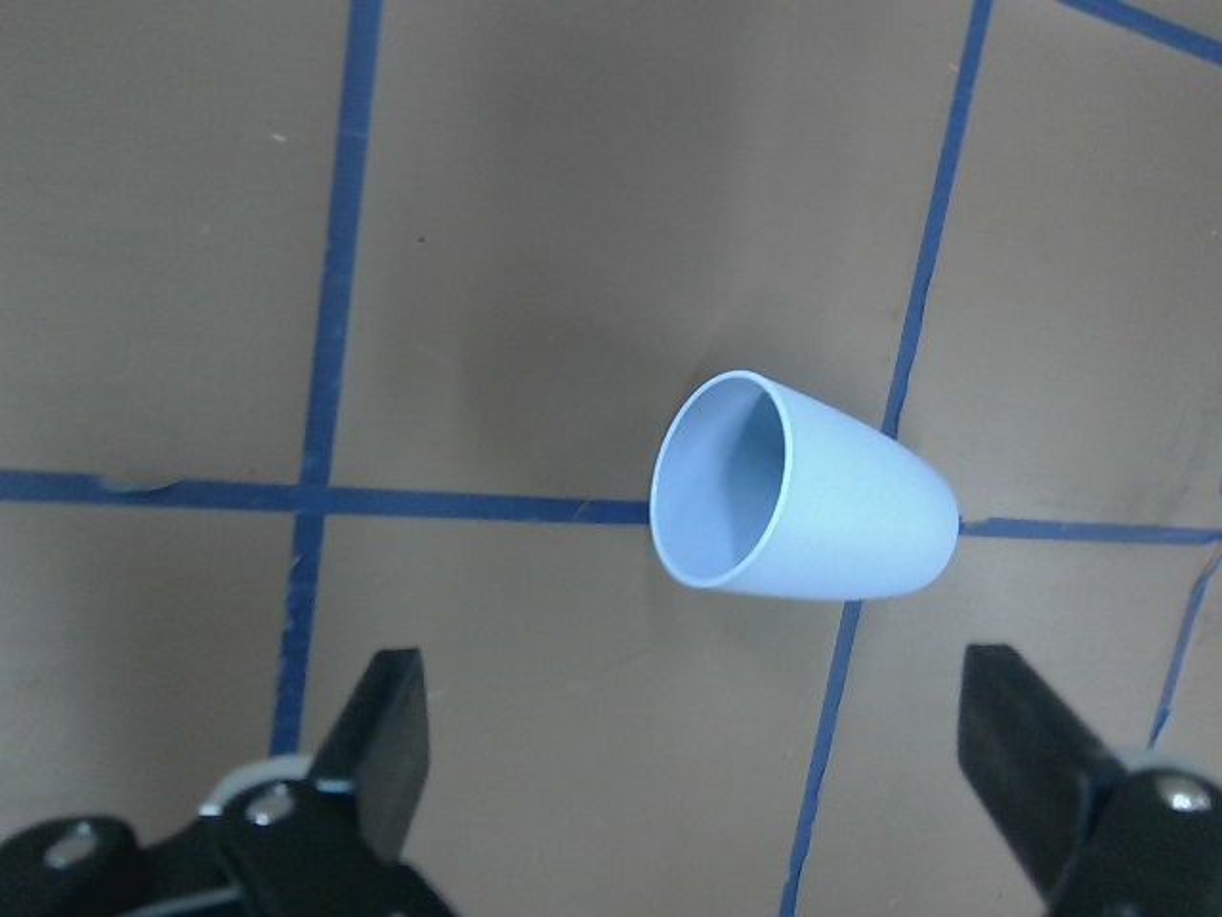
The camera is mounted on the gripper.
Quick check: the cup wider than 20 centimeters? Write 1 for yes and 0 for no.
0

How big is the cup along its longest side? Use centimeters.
12.4

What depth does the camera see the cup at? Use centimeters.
29.4

